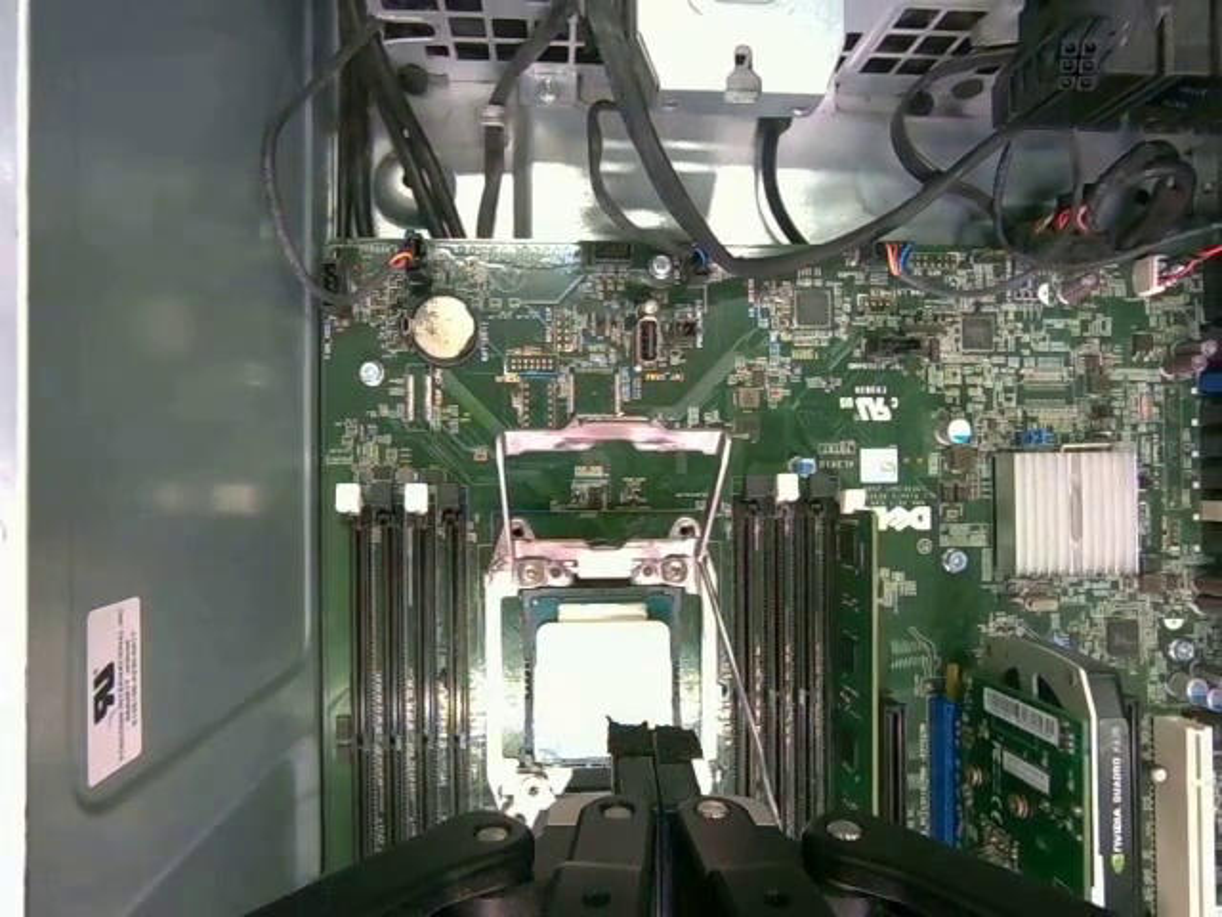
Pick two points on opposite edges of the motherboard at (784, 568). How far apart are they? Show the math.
Actual span ≈ 30.6 cm
Endpoints: (321, 544), (1202, 591)
Apparent span = √((1202 - 321)² + (591 - 544)²) = 882 px
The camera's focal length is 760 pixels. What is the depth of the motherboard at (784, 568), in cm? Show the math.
Distance from the camera = focal length · actual span / apparent span = 760 · 30.6 / 882 = 26.4 cm
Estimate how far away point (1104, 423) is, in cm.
26.5
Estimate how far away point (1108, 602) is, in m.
0.264
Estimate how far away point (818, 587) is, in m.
0.253
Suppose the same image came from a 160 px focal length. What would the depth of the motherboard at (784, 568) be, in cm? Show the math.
Distance from the camera = focal length · actual span / apparent span = 160 · 30.6 / 882 = 5.6 cm
